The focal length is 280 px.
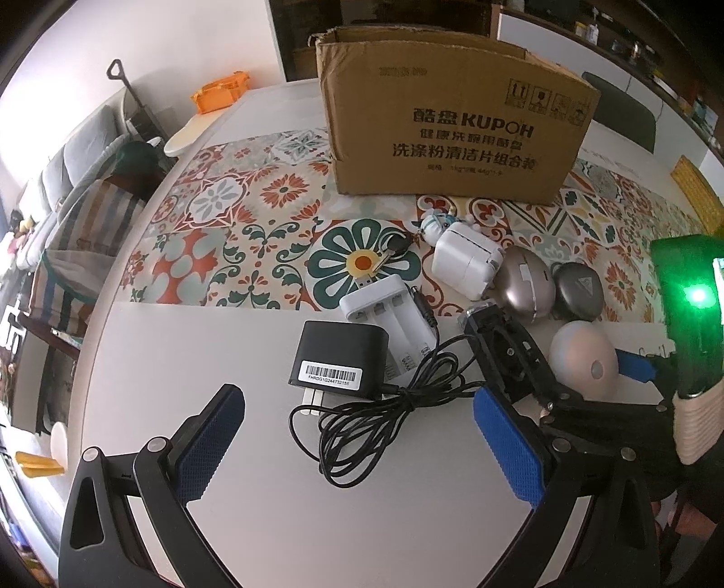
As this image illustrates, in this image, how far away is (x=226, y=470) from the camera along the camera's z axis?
0.507 feet

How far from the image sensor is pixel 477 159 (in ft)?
0.666

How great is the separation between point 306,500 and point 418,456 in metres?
0.078

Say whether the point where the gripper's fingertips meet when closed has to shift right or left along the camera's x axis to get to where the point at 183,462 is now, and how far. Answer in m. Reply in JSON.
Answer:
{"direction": "left", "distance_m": 0.050}

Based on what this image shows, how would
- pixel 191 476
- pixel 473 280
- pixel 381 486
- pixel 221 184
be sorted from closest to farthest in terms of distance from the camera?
pixel 191 476 → pixel 381 486 → pixel 473 280 → pixel 221 184

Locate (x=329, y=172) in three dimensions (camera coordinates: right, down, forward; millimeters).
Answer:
(-33, -150, 281)

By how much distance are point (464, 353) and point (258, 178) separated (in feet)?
0.941

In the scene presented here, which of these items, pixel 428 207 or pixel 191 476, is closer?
pixel 191 476

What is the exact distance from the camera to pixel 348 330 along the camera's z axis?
15.8 centimetres

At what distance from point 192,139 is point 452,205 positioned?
1.250 metres

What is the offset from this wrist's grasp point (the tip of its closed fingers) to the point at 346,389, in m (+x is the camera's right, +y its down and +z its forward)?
(-0.006, 0.008, 0.011)

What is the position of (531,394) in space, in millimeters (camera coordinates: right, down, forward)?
(122, 62, 163)

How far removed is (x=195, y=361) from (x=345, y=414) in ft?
0.442

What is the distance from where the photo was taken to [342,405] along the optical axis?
147mm

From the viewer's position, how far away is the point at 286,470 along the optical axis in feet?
0.507

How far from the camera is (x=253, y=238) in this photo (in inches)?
9.59

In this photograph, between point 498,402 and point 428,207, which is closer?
point 498,402

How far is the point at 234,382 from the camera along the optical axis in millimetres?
184

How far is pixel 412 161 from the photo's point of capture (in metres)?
0.214

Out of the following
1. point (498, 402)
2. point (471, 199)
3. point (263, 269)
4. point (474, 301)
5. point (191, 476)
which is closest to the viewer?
point (191, 476)

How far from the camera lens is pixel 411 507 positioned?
0.455ft

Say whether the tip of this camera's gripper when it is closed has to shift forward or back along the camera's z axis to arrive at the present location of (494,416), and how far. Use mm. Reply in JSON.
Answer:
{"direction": "back", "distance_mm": 43}

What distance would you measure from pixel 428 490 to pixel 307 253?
20.2cm

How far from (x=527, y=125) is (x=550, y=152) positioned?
0.040 m

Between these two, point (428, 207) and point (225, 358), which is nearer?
point (225, 358)

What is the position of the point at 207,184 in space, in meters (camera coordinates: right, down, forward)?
(-0.199, -0.162, 0.300)

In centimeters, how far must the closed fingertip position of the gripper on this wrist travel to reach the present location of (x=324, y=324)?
4.7
